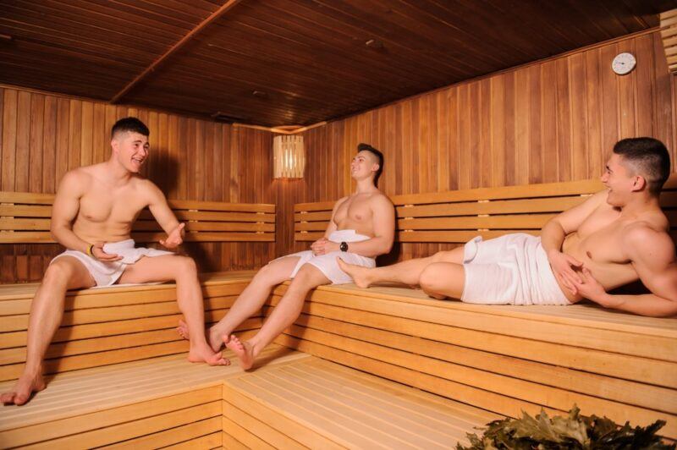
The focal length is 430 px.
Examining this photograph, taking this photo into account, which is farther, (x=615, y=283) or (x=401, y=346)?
(x=401, y=346)

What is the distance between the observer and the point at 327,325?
2582mm

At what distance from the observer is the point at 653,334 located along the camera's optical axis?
139cm

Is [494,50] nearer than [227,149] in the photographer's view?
Yes

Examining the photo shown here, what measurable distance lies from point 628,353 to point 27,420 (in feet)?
7.44

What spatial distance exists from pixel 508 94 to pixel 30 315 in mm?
3097

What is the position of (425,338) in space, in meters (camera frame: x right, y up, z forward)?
(0.41, -0.53, 2.04)

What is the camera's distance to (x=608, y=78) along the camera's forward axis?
8.16 ft

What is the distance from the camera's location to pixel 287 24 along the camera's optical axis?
2.36 metres

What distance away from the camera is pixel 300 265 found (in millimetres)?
2873

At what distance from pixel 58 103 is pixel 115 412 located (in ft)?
8.78

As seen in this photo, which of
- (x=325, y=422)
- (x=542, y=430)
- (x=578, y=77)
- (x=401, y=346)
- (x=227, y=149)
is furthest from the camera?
(x=227, y=149)

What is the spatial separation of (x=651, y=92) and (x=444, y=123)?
4.23 ft

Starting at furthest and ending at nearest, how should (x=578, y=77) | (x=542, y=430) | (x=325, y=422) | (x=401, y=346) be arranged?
1. (x=578, y=77)
2. (x=401, y=346)
3. (x=325, y=422)
4. (x=542, y=430)

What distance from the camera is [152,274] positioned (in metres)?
2.72

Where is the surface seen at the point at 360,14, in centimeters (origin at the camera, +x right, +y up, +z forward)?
(12, 109, 225)

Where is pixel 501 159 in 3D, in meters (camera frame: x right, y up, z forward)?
(1.11, 0.45, 2.95)

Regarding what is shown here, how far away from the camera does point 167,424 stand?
6.79 ft

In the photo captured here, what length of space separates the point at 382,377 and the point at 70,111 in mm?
3204

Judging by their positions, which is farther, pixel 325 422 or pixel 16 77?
pixel 16 77

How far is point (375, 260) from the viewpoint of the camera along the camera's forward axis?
325 centimetres

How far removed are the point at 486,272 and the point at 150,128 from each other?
10.6ft

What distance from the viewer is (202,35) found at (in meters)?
2.48
